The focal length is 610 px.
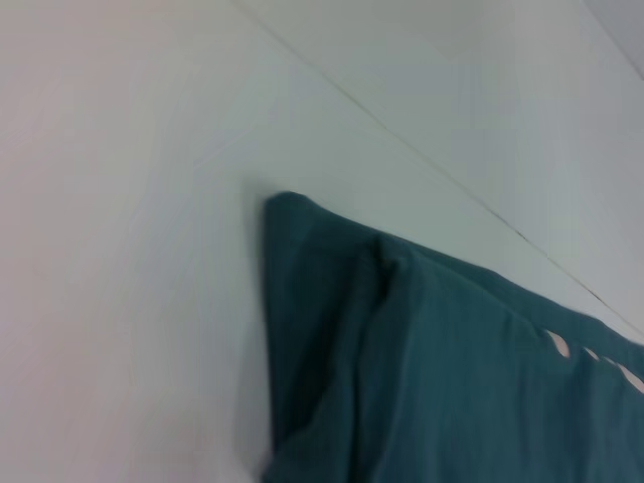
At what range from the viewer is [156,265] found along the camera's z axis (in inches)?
8.47

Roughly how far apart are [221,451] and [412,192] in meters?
0.201

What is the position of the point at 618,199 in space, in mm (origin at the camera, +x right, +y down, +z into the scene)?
(319, -48, 652)

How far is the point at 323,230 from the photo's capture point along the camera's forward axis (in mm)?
282

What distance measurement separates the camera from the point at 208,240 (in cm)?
23.6

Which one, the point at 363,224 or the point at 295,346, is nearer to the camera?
the point at 295,346

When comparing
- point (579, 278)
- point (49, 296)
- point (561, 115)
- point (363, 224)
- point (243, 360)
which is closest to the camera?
point (49, 296)

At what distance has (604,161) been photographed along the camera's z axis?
26.39 inches

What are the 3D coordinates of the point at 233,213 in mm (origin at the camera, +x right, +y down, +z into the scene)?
(-33, -13, 250)

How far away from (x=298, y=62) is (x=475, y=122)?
18.9 centimetres

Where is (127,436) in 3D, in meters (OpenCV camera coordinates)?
(-0.056, 0.057, 0.185)

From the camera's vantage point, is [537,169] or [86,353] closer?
[86,353]

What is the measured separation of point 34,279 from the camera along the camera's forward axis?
0.604 feet

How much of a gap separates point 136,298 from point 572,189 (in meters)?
0.464

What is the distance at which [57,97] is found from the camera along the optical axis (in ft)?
0.701

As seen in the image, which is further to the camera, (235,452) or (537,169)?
(537,169)

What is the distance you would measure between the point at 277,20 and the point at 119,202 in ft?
0.531

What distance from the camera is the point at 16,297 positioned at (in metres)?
0.179

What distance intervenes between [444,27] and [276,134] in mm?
265

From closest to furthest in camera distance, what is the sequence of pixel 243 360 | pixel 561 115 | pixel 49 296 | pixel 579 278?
1. pixel 49 296
2. pixel 243 360
3. pixel 579 278
4. pixel 561 115

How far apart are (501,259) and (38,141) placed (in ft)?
0.973

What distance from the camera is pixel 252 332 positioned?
0.234 m

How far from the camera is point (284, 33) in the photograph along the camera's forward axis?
0.328 m
